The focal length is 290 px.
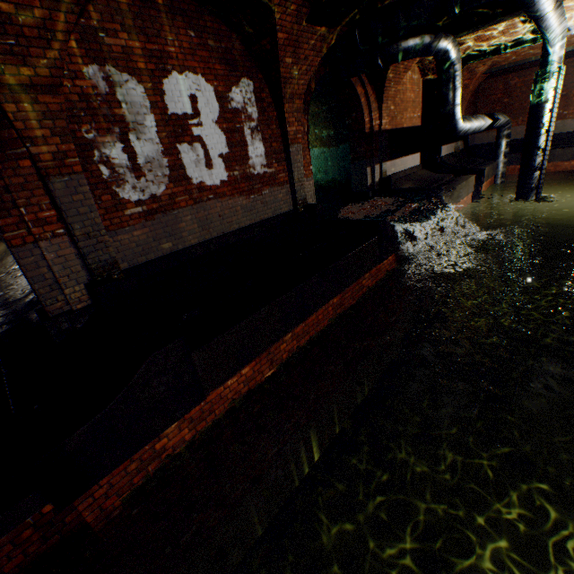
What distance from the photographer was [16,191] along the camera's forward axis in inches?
148

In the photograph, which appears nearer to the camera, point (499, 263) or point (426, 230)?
point (426, 230)

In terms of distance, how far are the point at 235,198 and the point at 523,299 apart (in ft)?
42.6

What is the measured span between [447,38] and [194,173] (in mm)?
6937

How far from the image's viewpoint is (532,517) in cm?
580

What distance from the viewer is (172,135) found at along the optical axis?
5172 mm

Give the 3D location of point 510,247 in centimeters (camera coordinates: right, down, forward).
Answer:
(1029, -183, 1320)

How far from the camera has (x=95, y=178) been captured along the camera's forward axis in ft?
14.5

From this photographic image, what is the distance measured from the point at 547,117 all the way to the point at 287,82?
10.9 meters

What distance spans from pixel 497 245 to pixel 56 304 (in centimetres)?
2060

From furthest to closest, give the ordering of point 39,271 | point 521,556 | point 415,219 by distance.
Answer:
point 415,219 → point 521,556 → point 39,271

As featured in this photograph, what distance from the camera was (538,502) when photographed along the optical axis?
5.95 meters

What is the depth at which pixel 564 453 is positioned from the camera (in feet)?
22.2

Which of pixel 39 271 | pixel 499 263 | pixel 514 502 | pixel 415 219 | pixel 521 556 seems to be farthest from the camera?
pixel 499 263

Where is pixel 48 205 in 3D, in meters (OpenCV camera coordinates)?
(-3.33, -1.13, 4.01)

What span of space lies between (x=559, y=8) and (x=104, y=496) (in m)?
13.5

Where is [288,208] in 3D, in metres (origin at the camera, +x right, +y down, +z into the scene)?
(0.04, -2.10, 7.67)

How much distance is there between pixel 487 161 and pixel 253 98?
15648mm

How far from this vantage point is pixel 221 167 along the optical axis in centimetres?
599

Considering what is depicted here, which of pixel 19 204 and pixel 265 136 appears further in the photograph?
pixel 265 136

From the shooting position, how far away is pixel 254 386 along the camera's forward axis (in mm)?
4559

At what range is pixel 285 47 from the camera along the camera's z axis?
18.9ft

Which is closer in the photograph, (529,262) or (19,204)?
(19,204)
